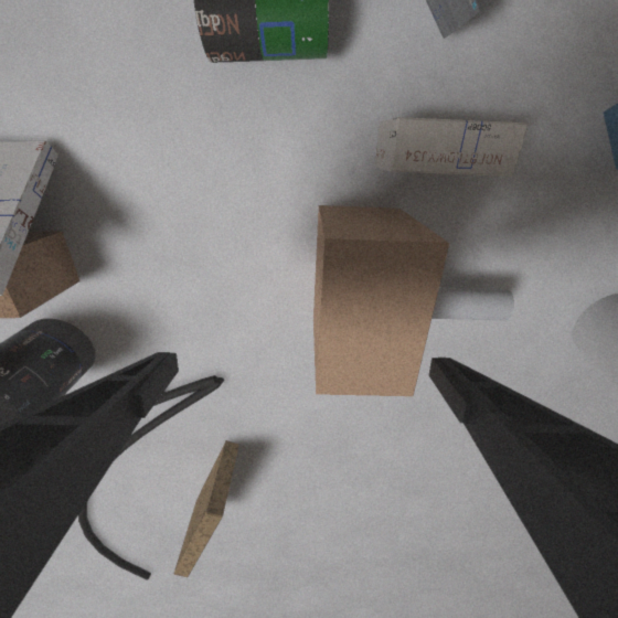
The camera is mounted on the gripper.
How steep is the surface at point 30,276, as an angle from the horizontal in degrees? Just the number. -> 90
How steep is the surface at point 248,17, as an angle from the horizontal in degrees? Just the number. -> 10
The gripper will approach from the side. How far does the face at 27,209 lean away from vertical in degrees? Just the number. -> 0
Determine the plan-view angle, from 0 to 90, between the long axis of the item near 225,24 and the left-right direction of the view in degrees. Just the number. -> 2
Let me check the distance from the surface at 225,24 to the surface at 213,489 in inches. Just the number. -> 10
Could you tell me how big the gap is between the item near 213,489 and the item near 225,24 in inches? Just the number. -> 10
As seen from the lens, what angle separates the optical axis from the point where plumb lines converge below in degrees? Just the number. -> 27
